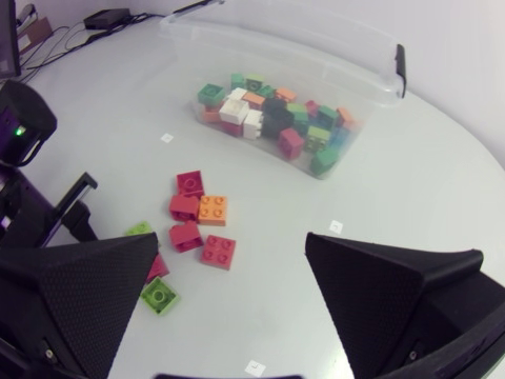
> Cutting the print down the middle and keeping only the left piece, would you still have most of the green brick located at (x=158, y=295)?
yes
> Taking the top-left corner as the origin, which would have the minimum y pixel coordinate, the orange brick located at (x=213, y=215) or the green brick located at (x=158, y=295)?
the orange brick
